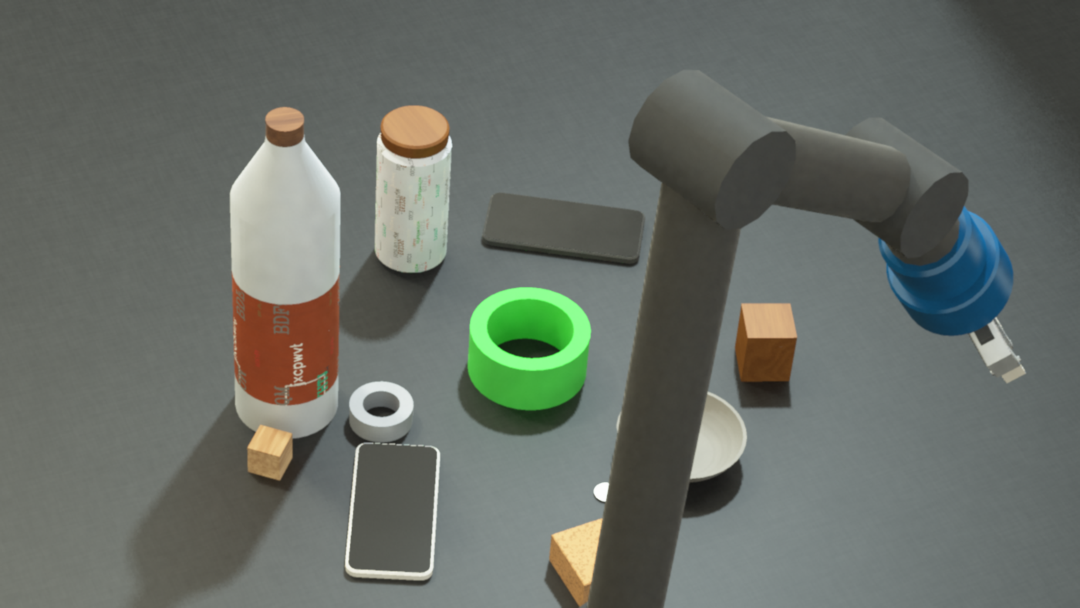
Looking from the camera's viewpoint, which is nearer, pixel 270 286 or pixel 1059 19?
pixel 270 286

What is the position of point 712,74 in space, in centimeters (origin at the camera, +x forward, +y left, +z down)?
(261.0, -17.4, -23.1)

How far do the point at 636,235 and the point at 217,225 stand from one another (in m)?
0.388

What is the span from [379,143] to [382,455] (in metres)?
0.290

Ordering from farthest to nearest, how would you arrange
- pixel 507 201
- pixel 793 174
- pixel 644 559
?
pixel 507 201, pixel 644 559, pixel 793 174

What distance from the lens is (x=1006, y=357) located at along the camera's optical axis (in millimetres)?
1836

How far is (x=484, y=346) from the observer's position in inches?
87.66

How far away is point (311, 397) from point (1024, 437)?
62.0 centimetres

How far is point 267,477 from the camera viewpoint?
2163mm

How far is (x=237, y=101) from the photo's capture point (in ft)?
8.304

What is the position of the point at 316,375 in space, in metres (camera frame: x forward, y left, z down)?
(2.161, 0.186, 0.060)

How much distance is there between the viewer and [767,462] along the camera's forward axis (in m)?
2.212

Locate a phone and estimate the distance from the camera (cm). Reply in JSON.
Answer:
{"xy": [564, 228], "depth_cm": 240.9}

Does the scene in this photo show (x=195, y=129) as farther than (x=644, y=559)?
Yes

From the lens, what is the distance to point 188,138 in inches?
97.82

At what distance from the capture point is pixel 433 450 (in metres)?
2.187

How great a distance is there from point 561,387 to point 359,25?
0.571 metres

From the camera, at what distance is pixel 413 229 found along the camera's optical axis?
2.319 m
